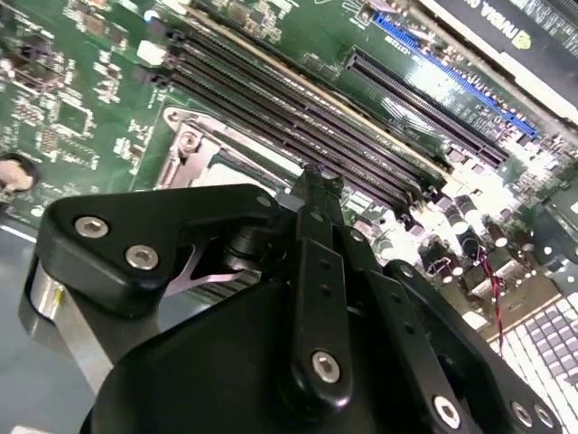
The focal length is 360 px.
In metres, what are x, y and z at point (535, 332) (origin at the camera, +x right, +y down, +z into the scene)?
(0.129, 0.061, 0.184)

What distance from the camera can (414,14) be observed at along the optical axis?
0.281 feet

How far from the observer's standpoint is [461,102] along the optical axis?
0.538 feet

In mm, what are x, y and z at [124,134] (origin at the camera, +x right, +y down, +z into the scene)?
(-85, -42, 185)

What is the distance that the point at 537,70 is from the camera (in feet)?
0.296

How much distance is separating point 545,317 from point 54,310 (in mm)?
214

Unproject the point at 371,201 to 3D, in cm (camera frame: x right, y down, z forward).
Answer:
(4.6, -0.8, 19.8)

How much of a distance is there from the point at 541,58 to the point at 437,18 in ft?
0.092

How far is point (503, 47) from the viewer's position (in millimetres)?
88

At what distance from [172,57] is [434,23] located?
107 millimetres

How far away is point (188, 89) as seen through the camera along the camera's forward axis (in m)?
0.165

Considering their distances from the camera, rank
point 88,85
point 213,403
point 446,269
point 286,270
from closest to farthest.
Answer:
point 213,403, point 286,270, point 88,85, point 446,269

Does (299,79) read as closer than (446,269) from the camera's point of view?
Yes

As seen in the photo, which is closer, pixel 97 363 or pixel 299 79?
pixel 97 363

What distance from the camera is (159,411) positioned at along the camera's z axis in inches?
2.00

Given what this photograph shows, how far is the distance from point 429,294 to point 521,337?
121 mm

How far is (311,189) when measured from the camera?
0.457 ft

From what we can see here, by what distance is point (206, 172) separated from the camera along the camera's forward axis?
0.187 metres

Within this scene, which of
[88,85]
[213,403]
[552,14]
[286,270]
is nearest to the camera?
[213,403]

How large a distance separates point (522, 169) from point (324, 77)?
4.40 inches

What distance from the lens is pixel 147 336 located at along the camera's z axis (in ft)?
0.230

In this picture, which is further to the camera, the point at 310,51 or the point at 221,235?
the point at 310,51
